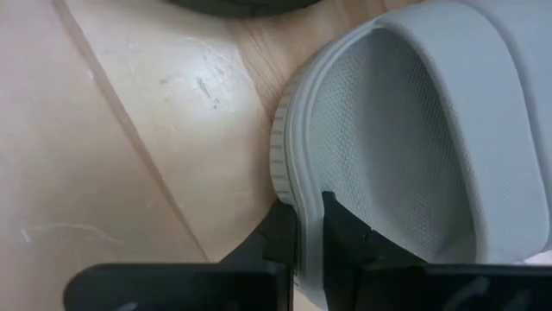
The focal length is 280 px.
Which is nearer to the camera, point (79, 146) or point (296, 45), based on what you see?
point (79, 146)

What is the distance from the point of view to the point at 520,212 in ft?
0.321

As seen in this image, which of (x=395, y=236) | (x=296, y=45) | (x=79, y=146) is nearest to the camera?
(x=79, y=146)

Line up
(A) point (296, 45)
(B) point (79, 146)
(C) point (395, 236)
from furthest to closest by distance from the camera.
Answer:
(C) point (395, 236)
(A) point (296, 45)
(B) point (79, 146)

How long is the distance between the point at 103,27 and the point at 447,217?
13.0cm

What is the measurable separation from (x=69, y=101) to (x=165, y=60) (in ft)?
0.084

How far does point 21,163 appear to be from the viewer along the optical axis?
0.065m

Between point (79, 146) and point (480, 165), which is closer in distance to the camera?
point (79, 146)

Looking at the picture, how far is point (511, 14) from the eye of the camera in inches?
3.78

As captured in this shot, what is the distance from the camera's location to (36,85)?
0.065 m

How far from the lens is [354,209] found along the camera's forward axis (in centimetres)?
11.2

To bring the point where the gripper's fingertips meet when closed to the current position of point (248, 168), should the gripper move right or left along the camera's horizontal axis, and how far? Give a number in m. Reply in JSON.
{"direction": "left", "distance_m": 0.019}

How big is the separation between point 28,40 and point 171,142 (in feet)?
0.127

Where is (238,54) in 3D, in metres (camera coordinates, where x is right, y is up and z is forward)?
(-0.012, 0.031, 0.085)

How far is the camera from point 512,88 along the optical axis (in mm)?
94

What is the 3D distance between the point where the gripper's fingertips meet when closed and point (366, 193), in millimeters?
26

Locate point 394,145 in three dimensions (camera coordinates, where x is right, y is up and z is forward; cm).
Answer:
(4.7, 0.5, 11.2)

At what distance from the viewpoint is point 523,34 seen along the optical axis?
3.77 inches

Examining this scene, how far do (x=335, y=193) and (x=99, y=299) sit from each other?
85mm

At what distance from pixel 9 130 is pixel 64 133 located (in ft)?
0.034

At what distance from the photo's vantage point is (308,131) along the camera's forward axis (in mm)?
92

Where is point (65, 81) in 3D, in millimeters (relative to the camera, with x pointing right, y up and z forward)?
(-51, 18, 67)

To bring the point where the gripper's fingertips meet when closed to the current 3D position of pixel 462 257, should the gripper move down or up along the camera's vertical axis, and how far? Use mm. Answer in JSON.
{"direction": "down", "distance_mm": 20}

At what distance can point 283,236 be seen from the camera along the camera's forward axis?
0.071 m

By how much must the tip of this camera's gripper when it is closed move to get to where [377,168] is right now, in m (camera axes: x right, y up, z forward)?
(0.030, 0.014, 0.005)

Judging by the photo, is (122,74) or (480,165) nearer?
(122,74)

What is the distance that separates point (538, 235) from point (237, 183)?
0.109 metres
